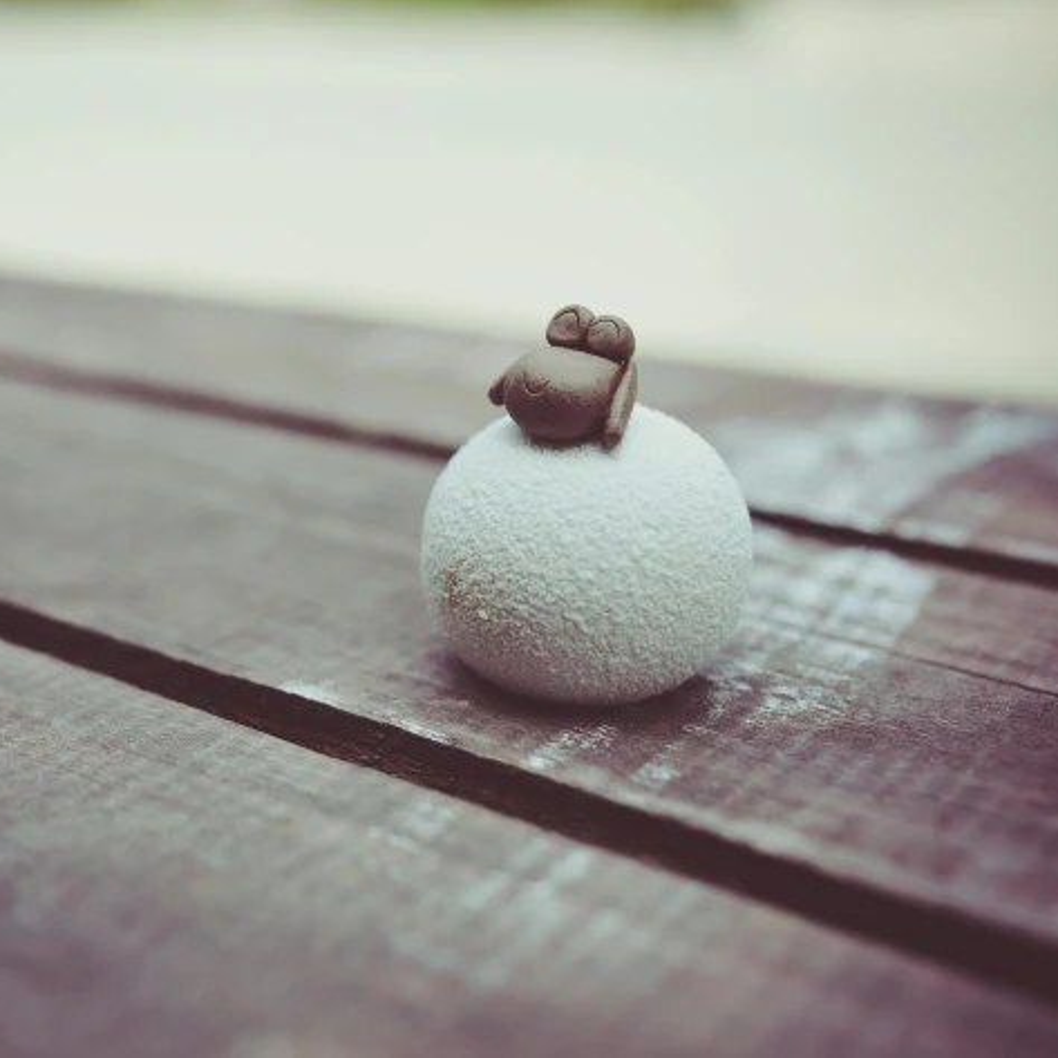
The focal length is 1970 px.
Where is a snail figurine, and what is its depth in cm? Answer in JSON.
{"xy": [584, 533], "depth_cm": 29.4}
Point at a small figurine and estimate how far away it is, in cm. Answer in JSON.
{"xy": [573, 381], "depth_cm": 29.3}
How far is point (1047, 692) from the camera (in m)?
0.302
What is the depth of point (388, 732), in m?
0.292
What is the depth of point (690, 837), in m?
0.266
